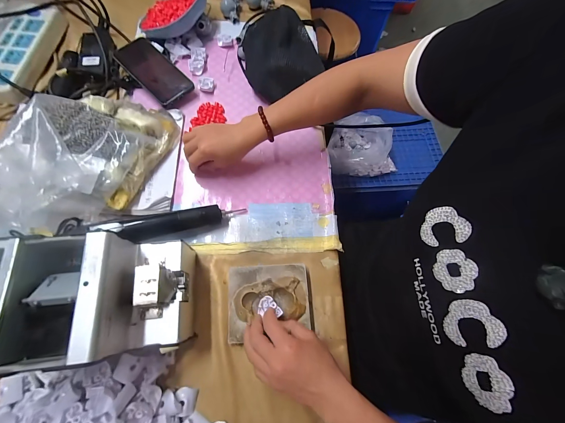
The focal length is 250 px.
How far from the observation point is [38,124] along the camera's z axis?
0.350 metres

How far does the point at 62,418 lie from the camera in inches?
11.01

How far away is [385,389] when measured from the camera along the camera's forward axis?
41.6 cm

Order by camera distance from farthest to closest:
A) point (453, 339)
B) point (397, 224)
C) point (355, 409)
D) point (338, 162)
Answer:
point (338, 162)
point (397, 224)
point (355, 409)
point (453, 339)

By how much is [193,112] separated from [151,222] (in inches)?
9.96

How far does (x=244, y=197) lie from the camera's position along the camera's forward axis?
0.438 metres

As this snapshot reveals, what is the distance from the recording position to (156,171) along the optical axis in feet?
1.451

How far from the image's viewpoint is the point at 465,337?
7.43 inches

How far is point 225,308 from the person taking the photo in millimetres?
382

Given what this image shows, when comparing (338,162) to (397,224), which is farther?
(338,162)

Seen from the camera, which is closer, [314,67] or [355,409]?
[355,409]

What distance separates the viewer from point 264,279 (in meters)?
0.371

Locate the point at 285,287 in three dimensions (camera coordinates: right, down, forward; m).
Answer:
(0.005, 0.111, 0.366)

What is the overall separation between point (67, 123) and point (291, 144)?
365 mm

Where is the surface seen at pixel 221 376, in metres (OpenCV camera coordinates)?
(-0.085, 0.232, 0.353)

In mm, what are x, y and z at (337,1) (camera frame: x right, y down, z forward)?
(246, -945, 1129)

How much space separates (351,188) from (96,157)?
734 mm

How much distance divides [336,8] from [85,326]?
1.455m

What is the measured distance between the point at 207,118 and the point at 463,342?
19.79 inches

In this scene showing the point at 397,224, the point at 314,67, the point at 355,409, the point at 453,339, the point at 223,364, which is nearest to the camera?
the point at 453,339

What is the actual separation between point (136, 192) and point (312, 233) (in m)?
0.302

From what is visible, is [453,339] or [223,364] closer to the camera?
[453,339]

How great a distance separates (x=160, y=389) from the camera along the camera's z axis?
325 millimetres
